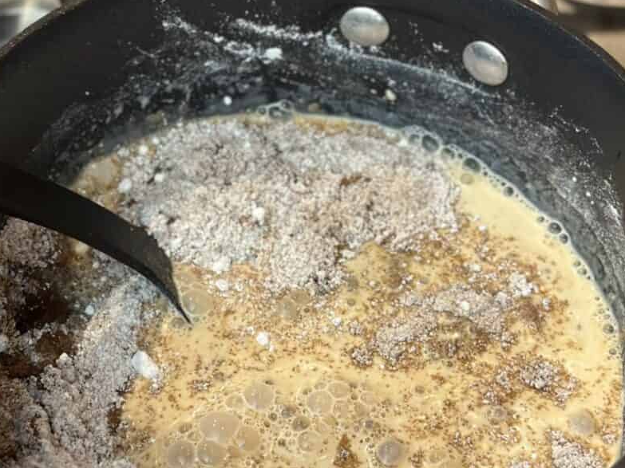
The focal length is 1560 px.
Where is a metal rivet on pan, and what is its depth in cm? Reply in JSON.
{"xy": [364, 26], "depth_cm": 49.6}
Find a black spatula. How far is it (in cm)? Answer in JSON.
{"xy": [49, 211], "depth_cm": 44.3}
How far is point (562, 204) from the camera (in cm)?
49.6
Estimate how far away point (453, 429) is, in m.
0.46
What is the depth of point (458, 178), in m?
0.51
